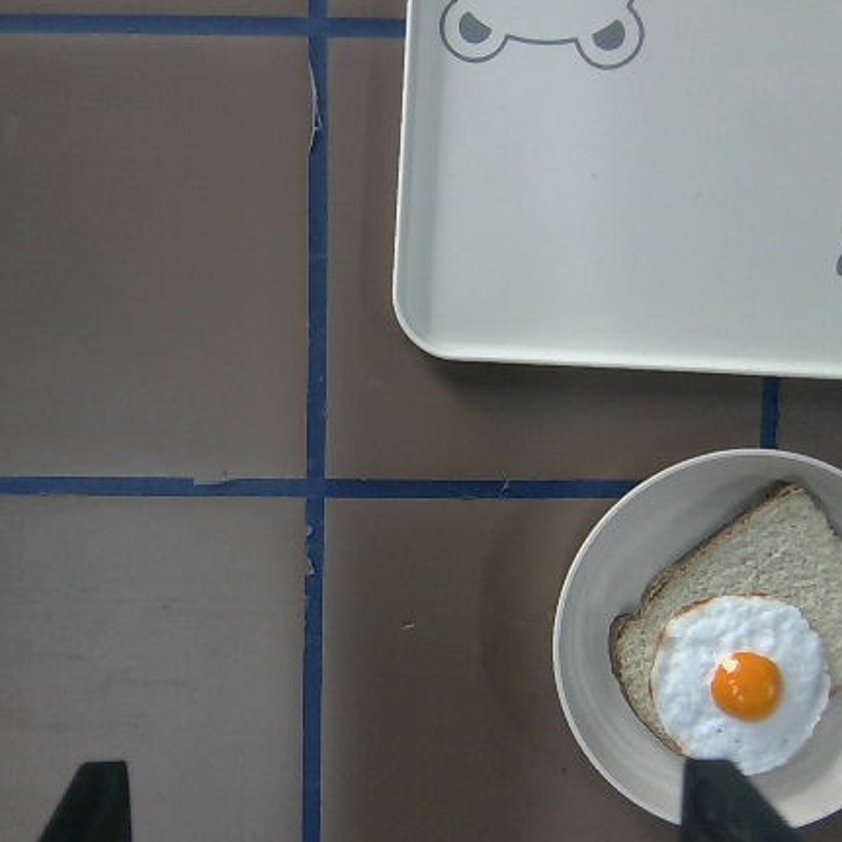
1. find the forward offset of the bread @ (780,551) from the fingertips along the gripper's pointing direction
Approximately 30 centimetres.
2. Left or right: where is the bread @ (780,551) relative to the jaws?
right
